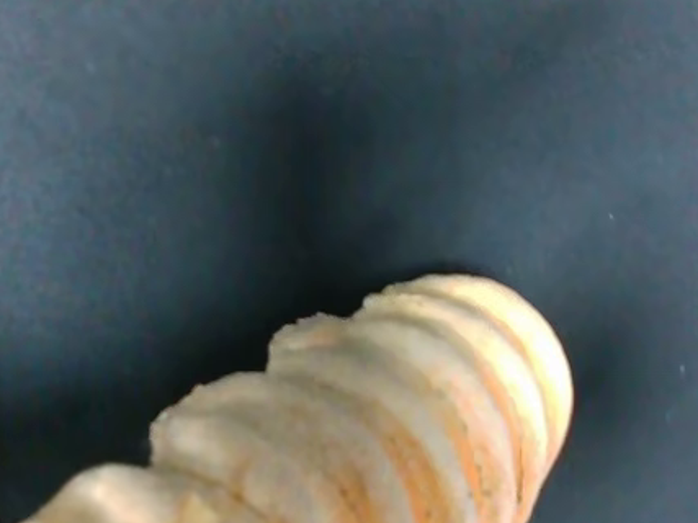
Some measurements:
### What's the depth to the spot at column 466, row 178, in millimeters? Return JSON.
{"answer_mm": 212}

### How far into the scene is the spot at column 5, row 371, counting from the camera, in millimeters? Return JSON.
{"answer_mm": 175}

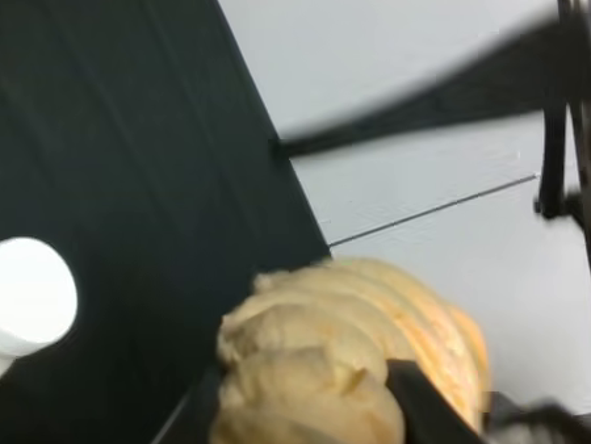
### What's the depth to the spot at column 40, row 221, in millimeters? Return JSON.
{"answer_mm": 449}

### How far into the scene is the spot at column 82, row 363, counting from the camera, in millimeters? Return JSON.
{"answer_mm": 445}

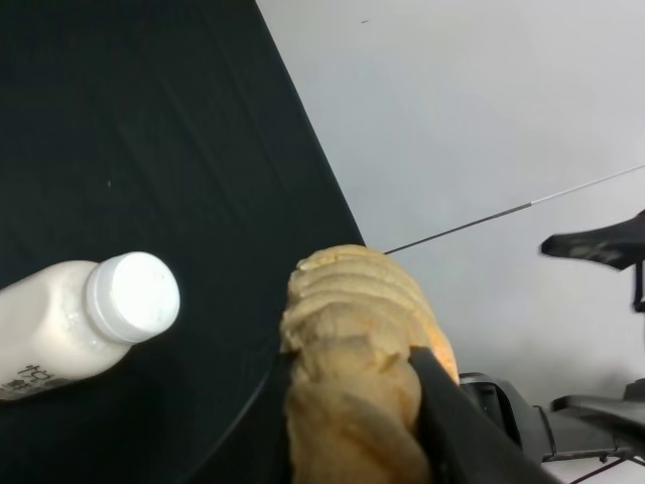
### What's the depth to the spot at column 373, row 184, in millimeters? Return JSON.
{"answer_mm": 804}

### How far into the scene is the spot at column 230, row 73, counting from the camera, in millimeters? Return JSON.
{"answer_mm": 647}

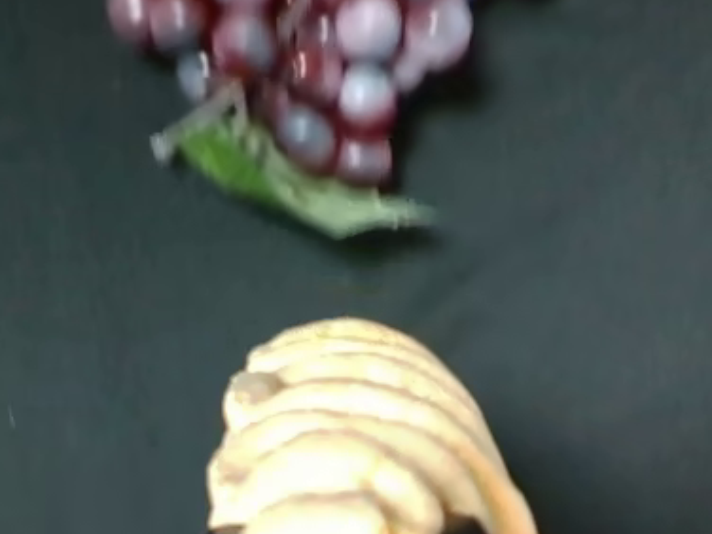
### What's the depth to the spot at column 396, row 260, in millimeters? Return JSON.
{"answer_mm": 363}

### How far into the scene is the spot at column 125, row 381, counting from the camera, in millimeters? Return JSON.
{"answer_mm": 333}

